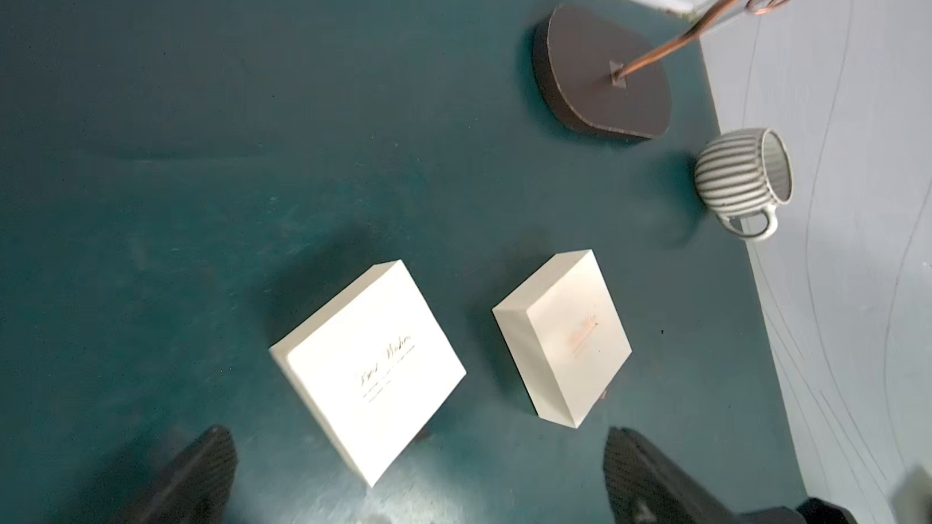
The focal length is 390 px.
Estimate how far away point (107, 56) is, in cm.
19.0
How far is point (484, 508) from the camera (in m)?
0.266
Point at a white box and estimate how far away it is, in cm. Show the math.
Pixel: (368, 361)
Edges: (314, 416), (441, 328)
Size in pixels = sqrt((441 - 314)^2 + (416 - 328)^2) = 155 px
Real size: about 8.0 cm
Depth = focal length * real size / size in pixels = 390 * 8.0 / 155 = 20.1 cm
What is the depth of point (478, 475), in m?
0.267
